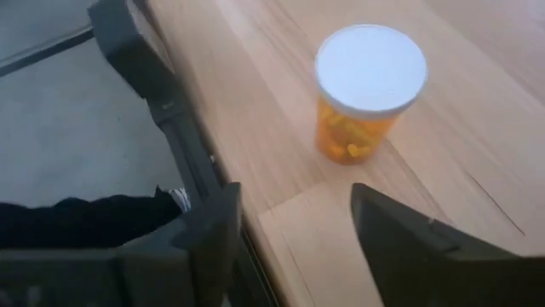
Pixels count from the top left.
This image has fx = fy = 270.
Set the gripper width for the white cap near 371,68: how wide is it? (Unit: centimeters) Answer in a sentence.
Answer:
To fit around the white cap near 371,68, the fingers should spread 4.2 centimeters.
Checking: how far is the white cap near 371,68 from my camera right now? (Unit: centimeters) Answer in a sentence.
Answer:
The white cap near 371,68 appears at a camera distance of 10.6 centimeters.
